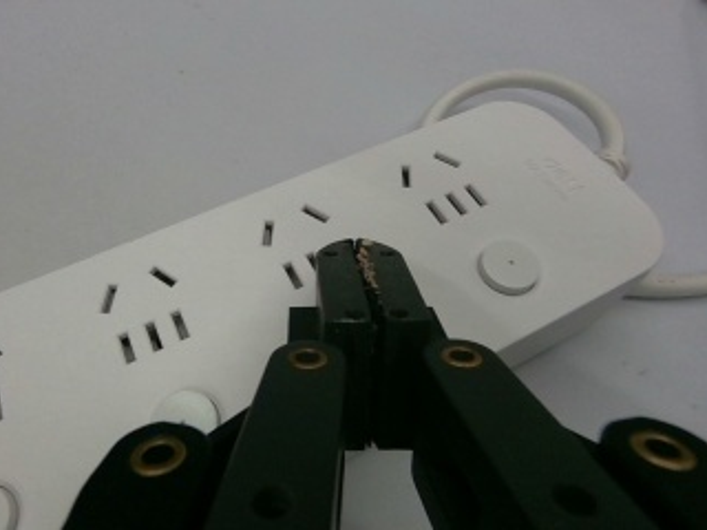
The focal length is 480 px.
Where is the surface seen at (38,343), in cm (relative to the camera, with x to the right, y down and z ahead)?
(-7.2, 1.8, 10.3)

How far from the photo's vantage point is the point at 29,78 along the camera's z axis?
0.206 meters

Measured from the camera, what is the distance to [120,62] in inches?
8.51

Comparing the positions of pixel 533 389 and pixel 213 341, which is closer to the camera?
pixel 213 341

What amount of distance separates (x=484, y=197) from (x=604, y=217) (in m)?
0.031

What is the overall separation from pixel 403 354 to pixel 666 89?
0.222m

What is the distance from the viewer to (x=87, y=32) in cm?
23.0

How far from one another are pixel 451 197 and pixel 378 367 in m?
0.068

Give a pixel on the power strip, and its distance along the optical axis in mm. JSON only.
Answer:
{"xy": [210, 332], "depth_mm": 107}

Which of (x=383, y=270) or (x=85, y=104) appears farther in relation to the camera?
(x=85, y=104)

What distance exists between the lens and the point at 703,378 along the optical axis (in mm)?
149

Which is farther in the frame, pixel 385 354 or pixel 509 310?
pixel 509 310

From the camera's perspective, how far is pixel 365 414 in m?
0.080

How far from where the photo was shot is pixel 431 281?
0.118 meters

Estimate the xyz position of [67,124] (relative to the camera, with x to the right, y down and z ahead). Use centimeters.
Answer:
(-11.9, -5.9, 19.0)

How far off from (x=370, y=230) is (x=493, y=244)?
3.1 centimetres

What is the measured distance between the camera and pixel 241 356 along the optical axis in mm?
105

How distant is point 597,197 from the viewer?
0.135m
